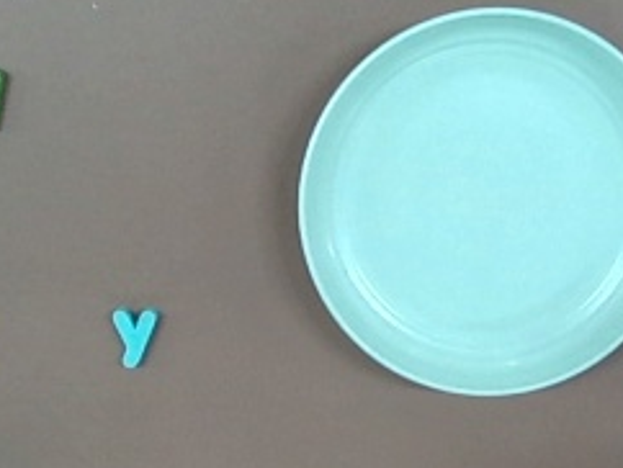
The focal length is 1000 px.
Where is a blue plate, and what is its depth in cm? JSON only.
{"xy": [492, 173], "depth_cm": 52.7}
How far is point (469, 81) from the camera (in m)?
0.512
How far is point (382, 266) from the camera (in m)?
0.538
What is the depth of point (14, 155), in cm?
52.5
